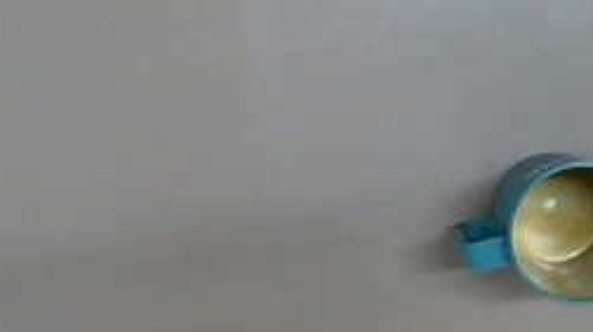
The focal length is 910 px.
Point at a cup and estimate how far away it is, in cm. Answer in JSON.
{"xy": [572, 224], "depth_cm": 60.2}
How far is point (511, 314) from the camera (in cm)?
61.6
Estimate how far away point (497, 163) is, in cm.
60.0
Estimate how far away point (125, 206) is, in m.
0.608
